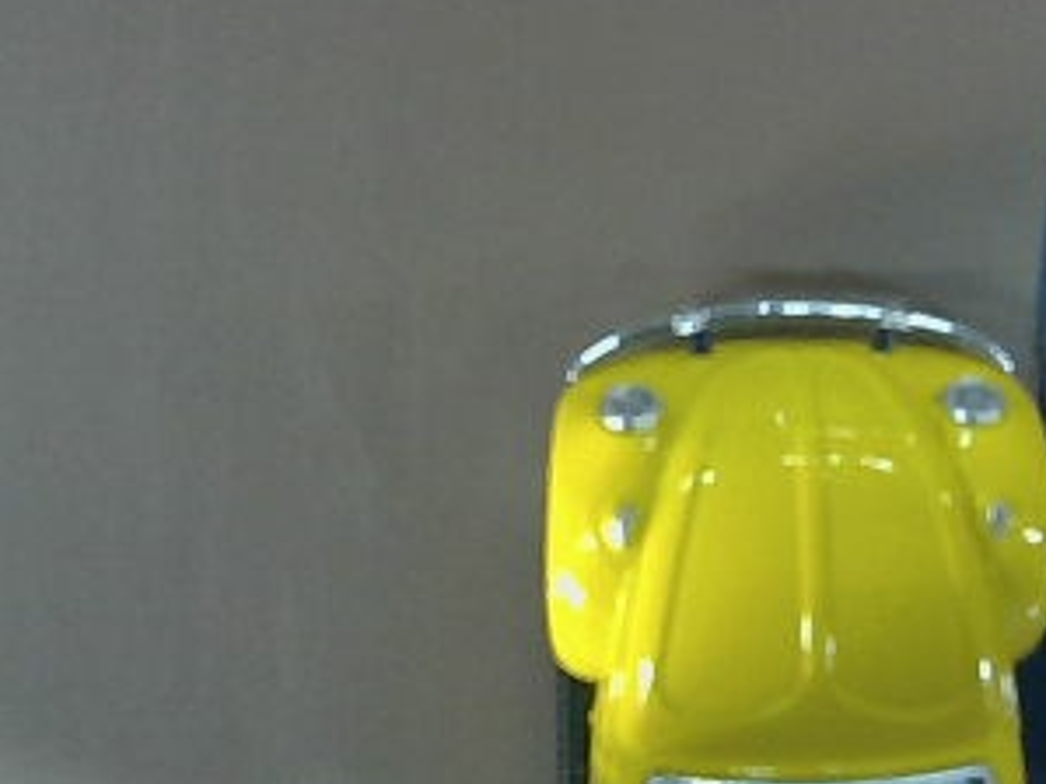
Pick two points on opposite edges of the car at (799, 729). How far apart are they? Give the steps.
Real span ≈ 3.8 cm
Edges: (582, 729), (1023, 729)
Span in pixels = 1023 - 582 = 441 px
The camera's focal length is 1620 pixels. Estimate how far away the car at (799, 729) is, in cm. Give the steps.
Distance = focal length * real span / span in pixels = 1620 * 3.8 / 441 = 14.0 cm
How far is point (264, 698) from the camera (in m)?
0.167
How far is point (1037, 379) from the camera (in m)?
0.167
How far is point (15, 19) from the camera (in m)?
0.157
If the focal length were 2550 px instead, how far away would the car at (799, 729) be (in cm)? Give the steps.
Distance = focal length * real span / span in pixels = 2550 * 3.8 / 441 = 22.0 cm
